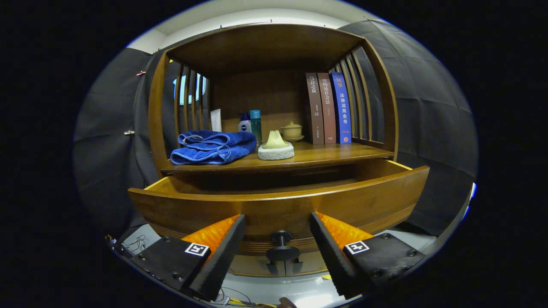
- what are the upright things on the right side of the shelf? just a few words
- three thick books
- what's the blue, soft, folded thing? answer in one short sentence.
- it's a blue towel.
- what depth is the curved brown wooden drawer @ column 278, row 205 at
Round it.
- 14 centimetres
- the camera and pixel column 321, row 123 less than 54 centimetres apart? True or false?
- true
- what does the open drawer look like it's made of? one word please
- wood
